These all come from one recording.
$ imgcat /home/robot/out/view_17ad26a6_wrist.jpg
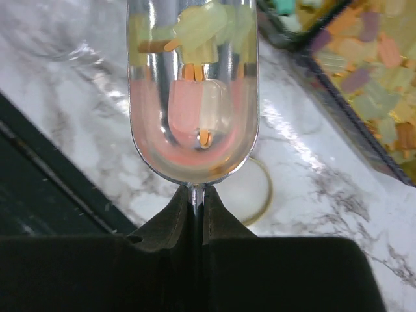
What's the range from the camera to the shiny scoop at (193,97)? 109 millimeters
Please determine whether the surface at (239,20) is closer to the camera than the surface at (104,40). Yes
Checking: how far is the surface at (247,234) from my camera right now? 80 millimeters
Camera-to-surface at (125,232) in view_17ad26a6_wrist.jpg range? 303 millimeters
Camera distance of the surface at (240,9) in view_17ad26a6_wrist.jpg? 107 millimeters
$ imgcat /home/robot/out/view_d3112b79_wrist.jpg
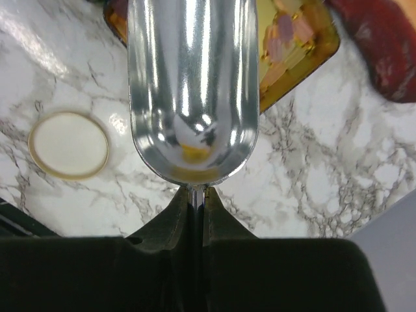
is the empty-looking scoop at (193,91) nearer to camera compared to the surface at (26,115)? Yes
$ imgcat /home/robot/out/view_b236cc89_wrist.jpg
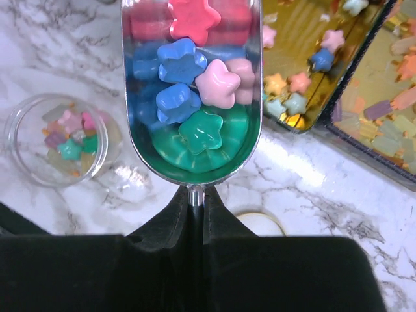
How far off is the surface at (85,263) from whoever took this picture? 32 millimeters
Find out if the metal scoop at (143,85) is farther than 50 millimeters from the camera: Yes
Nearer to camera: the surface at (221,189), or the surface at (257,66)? The surface at (257,66)
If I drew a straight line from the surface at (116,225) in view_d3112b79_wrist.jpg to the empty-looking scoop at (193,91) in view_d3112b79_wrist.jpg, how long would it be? 305 millimeters
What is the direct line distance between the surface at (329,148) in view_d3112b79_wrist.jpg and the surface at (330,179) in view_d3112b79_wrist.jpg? 56 millimeters
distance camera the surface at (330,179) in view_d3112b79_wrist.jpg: 401 millimeters
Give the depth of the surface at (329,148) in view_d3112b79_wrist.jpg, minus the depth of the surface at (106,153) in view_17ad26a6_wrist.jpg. 95 millimeters
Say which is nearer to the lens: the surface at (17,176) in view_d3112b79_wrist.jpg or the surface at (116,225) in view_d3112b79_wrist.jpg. The surface at (17,176) in view_d3112b79_wrist.jpg
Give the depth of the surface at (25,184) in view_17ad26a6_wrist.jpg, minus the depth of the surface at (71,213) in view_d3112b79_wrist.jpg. -46 millimeters
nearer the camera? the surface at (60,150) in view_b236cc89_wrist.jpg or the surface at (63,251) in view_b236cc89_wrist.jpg The surface at (63,251) in view_b236cc89_wrist.jpg
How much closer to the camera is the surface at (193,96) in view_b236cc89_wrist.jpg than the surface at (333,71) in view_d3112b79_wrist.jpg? 213 millimeters
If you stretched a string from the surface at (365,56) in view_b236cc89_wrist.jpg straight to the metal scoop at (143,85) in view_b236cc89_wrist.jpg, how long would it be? 263 millimeters
